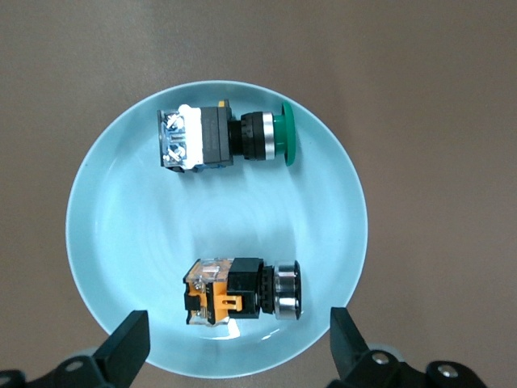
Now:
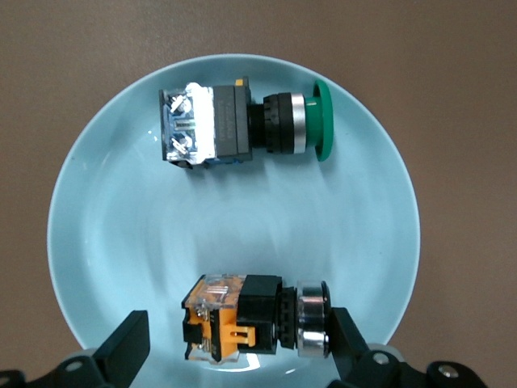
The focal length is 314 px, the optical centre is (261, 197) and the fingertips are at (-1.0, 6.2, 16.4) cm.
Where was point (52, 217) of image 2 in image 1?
[69, 214]
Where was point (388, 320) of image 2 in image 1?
[344, 294]
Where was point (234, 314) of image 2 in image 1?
[224, 286]
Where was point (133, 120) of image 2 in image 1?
[135, 133]
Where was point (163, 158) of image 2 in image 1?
[161, 165]
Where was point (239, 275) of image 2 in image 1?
[228, 258]
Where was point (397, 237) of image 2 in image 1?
[351, 227]
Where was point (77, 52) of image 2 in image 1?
[86, 76]
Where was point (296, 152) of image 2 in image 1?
[267, 158]
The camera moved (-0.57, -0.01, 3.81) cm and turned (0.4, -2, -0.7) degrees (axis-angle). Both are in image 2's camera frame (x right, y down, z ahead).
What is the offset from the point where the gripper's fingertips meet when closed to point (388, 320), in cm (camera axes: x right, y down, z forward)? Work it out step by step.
Match in image 1: (344, 294)
Lens distortion: small
With the camera's turn undone = (344, 294) rotated by (-0.4, 2, 0.7) degrees = (355, 298)
Parallax in x = 355 − 388 = -33 px
Pixels from centre = 355 − 261 = 94 px
Depth = (focal length × move right − pixels from centre × move ahead) / parallax = (314 × (-0.57) − 94 × 3.81) / (-33) = (-178.98 − 358.14) / (-33) = -537.12 / (-33) = 16.3 cm
Right of the camera = (x − centre x) × depth / focal length = (388 − 261) × 16.3 / 314 = 6.6 cm
Down from the camera = (y − centre y) × depth / focal length = (320 − 197) × 16.3 / 314 = 6.4 cm
Offset = (right, down, depth) − fingertips = (6.6, 6.4, 16.3) − (-1.0, 6.2, 16.4) = (7.6, 0.2, -0.1) cm
Between the fingers? no
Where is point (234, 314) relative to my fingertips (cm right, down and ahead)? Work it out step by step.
Match in image 1: (224, 286)
Lens distortion: small
With the camera's turn undone = (224, 286) rotated by (-0.4, 2, 0.7) degrees = (234, 288)
Parallax in y = 288 − 314 = -26 px
Pixels from centre = 288 − 197 = 91 px
Depth = (focal length × move down − pixels from centre × move ahead) / parallax = (314 × (-0.01) − 91 × 3.81) / (-26) = (-3.14 − 346.71) / (-26) = -349.85 / (-26) = 13.5 cm
Right of the camera = (x − centre x) × depth / focal length = (234 − 261) × 13.5 / 314 = -1.2 cm
Down from the camera = (y − centre y) × depth / focal length = (314 − 197) × 13.5 / 314 = 5.0 cm
Offset = (right, down, depth) − fingertips = (-1.2, 5.0, 13.5) − (-1.0, 6.2, 16.4) = (-0.2, -1.2, -2.9) cm
Between the fingers? maybe
